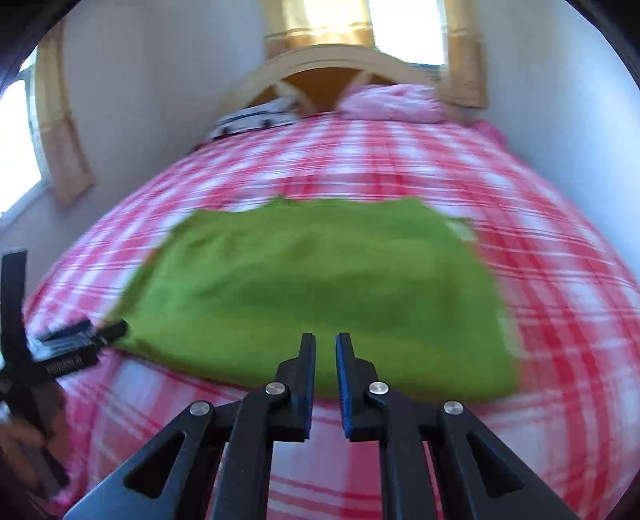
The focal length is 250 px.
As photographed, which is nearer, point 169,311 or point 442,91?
point 169,311

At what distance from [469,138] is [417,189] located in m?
0.686

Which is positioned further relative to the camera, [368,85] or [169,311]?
[368,85]

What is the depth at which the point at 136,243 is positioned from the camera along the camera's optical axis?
15.40 inches

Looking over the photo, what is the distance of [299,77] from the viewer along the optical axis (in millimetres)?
1266

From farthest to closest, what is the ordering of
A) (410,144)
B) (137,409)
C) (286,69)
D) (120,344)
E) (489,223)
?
(286,69) > (410,144) > (489,223) > (120,344) > (137,409)

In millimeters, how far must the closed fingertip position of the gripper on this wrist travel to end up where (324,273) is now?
106

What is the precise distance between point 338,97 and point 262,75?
0.574 meters

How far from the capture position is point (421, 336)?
0.173 meters

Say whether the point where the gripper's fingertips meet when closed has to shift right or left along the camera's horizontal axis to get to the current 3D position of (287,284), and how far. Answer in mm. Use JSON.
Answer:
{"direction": "left", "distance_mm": 33}

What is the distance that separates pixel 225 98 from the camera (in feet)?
4.613

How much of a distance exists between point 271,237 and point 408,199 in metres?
0.204

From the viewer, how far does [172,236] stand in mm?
303

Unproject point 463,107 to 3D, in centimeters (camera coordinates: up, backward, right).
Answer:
(115.8, -119.9, 96.9)

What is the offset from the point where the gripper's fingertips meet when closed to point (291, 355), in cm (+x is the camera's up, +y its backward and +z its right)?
(-2.2, -4.5, -2.4)

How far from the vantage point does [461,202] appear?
34.4cm

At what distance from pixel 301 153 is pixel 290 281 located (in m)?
0.537

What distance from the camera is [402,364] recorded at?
158 mm

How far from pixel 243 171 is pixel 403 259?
0.519 meters

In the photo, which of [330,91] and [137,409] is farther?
[330,91]

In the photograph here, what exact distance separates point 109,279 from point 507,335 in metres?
0.557

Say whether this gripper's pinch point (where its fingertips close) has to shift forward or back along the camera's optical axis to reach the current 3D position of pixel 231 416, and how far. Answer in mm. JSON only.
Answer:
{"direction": "back", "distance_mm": 62}

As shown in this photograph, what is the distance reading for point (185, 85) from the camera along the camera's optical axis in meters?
1.330

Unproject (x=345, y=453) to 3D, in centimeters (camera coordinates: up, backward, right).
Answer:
(-10.7, -12.1, 1.4)

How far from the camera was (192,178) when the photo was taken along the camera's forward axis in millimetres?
644

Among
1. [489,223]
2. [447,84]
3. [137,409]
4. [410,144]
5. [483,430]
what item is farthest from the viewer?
[447,84]

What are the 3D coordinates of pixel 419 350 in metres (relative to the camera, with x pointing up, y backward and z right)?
(-0.054, -0.164, 0.070)
